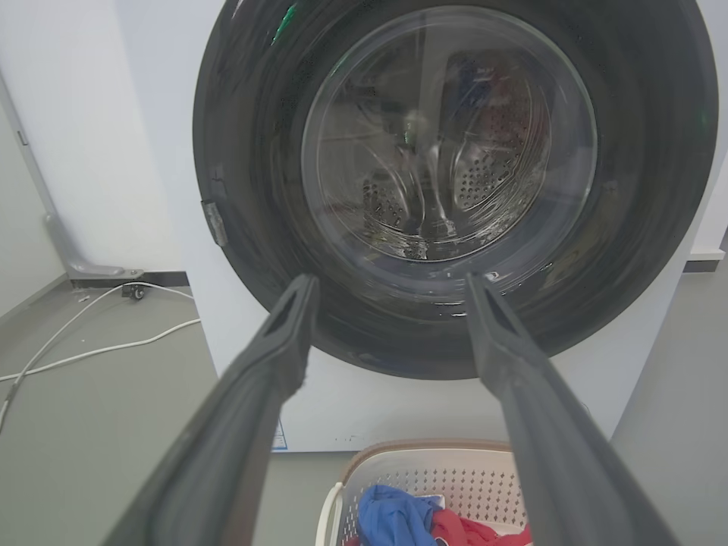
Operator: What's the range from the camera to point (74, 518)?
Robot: 59.6 cm
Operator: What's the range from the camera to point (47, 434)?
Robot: 74.6 cm
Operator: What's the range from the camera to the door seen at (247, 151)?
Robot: 36.3 cm
